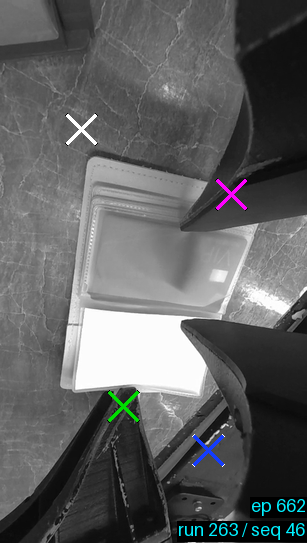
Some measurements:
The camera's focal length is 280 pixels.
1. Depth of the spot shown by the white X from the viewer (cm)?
about 13.5 cm
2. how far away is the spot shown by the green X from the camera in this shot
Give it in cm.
about 18.2 cm
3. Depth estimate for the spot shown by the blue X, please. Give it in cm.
about 28.0 cm
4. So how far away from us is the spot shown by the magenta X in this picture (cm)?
about 8.1 cm
